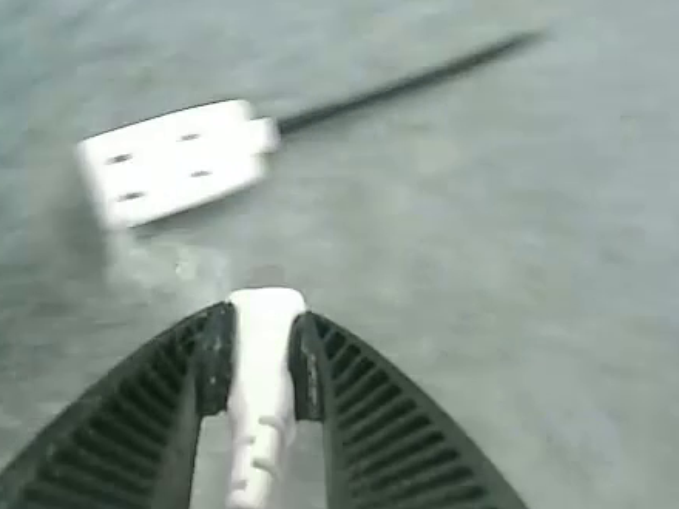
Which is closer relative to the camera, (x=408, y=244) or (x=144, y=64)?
(x=144, y=64)

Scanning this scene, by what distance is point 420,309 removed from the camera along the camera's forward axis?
0.27 m

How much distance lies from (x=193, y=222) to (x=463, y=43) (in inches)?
4.86

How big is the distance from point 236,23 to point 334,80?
0.04m

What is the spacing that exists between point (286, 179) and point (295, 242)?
2.3cm

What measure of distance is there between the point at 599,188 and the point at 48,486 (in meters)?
0.26

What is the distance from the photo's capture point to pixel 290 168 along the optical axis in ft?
0.80

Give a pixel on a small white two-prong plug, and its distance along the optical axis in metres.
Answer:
[256, 401], 0.124 metres

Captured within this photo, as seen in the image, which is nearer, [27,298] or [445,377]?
[27,298]

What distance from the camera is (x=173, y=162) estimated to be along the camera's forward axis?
208 mm

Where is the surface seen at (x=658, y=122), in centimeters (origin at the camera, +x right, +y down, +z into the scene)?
(13.8, -5.7, 30.5)

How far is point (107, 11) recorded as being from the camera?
0.702 feet

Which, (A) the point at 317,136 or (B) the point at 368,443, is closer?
(B) the point at 368,443

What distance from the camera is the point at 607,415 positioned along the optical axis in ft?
1.01

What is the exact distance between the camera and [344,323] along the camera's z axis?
10.10 inches

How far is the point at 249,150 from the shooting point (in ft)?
0.71

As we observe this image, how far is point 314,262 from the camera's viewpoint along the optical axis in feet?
0.82

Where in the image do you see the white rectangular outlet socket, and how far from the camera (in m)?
[178,161], 0.208 m

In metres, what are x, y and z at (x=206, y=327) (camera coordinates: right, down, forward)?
(-0.024, 0.013, 0.126)
